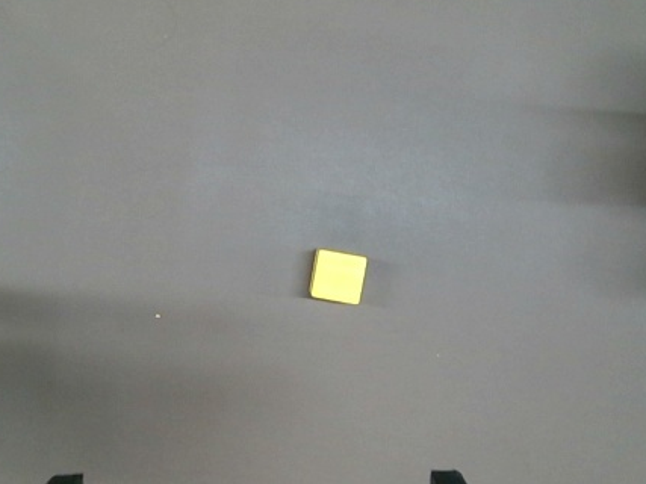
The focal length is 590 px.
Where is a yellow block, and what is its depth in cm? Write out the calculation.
Pixel: (339, 271)
Edges: (313, 272), (363, 281)
Span in the image = √((363 − 313)² + (281 − 272)²) = 51 px
Physical span ≈ 5.0 cm
Depth = focal length × physical span ÷ span in the image = 590 × 5.0 ÷ 51 = 57.8 cm
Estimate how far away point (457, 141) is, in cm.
63.4
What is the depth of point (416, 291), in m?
0.644
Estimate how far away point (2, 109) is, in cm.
62.2
